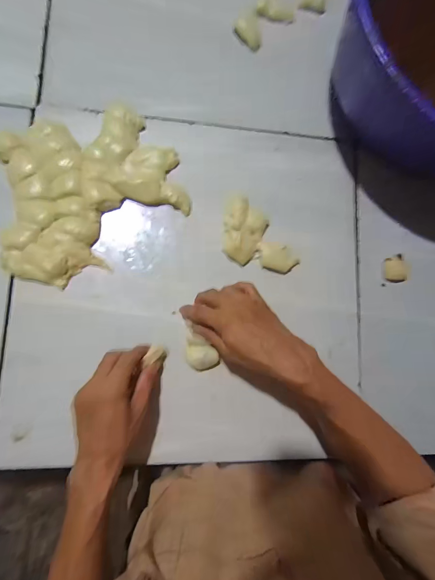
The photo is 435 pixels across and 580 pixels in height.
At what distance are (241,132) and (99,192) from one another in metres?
0.240

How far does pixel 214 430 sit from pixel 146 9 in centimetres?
86.1

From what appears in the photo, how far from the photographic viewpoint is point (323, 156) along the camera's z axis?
0.437 m

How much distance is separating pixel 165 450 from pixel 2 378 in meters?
0.234

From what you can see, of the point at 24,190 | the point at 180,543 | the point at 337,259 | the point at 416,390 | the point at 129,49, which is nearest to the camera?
the point at 180,543

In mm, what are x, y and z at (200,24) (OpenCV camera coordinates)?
(-38, -616, 643)

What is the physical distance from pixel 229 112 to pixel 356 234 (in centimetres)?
49.8

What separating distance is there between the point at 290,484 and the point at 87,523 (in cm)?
23.3

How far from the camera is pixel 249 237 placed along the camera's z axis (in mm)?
409

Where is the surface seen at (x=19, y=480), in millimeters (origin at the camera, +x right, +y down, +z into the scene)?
(-572, 551, 801)

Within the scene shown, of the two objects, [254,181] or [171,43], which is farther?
[171,43]

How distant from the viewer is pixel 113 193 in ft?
1.281

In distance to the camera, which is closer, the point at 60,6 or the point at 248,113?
the point at 60,6

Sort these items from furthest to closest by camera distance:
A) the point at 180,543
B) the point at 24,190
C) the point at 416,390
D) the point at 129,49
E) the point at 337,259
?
the point at 129,49
the point at 416,390
the point at 337,259
the point at 24,190
the point at 180,543

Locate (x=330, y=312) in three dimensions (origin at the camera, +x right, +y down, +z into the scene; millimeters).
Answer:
(176, 35, 434)

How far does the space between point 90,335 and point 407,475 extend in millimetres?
416

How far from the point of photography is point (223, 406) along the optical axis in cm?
43.0

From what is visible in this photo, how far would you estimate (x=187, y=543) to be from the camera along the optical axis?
0.860 ft

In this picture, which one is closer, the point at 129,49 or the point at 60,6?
the point at 60,6

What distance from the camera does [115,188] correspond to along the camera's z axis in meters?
0.389

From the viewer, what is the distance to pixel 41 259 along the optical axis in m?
0.361

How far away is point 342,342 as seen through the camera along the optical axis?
0.427 m

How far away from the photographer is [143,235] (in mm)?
420
